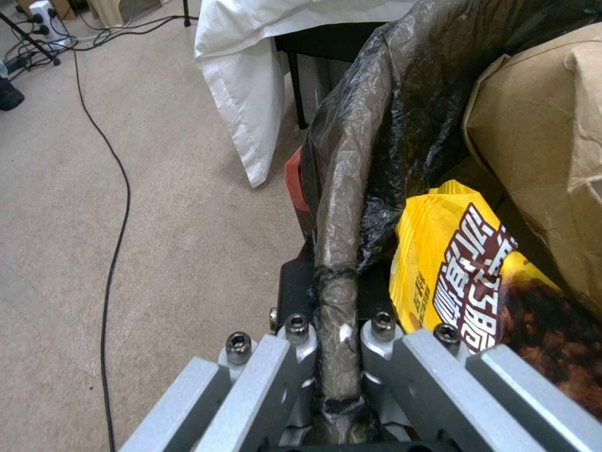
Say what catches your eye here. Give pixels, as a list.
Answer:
- wrapper (451, 270)
- paper (539, 157)

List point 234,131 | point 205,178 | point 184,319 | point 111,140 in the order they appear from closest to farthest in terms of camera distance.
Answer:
point 184,319, point 234,131, point 205,178, point 111,140

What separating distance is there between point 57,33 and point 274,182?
1.510m

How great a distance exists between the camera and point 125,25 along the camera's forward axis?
61.35 inches

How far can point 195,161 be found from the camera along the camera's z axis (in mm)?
890

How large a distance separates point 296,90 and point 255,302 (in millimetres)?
446

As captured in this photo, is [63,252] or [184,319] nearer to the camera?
[184,319]

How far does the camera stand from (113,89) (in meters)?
1.193

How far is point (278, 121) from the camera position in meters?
0.762

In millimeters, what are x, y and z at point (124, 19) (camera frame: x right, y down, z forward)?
(-924, -816, 1594)

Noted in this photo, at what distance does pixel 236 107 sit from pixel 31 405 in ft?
1.954

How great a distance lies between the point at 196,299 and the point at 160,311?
78 mm

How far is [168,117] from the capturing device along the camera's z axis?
1033mm

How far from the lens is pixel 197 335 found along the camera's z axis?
60.2 cm

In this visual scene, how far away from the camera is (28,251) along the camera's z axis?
30.98 inches

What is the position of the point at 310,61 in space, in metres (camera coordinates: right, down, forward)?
(0.024, -0.307, 0.760)

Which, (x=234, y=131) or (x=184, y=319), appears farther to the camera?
(x=234, y=131)

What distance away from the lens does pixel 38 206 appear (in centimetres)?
88.1
